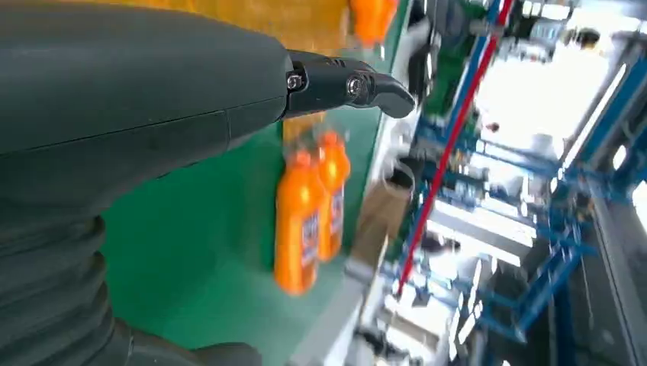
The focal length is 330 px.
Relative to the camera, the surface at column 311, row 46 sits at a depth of 44.1 cm.
